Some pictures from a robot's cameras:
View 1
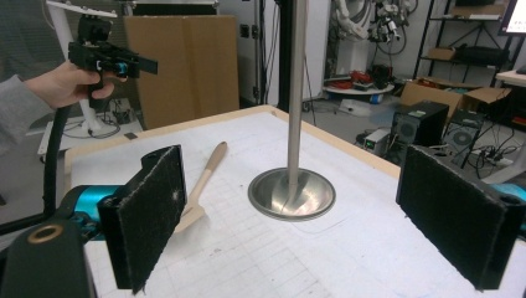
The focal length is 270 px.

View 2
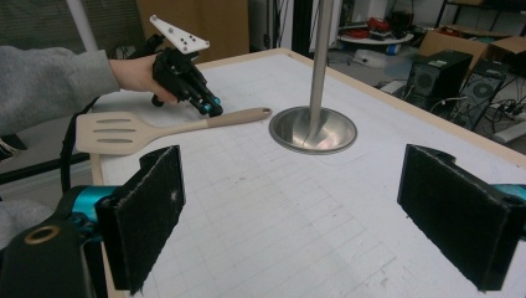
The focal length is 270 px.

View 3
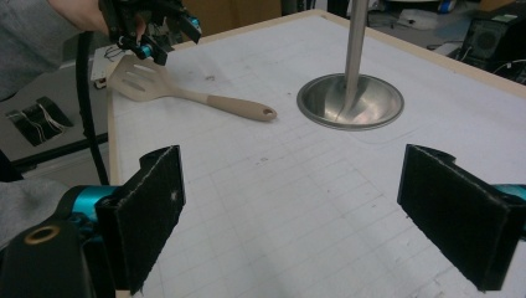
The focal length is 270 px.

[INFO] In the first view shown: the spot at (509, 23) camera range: 154 cm.
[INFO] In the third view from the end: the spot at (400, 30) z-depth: 336 cm.
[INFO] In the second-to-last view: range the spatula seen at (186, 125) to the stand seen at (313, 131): 21 cm.
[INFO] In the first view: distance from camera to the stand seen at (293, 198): 43 cm.
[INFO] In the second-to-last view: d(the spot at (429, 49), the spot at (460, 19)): 90 cm.
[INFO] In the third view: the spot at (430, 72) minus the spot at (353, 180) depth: 14 cm.
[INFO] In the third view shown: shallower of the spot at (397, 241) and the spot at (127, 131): The spot at (397, 241).
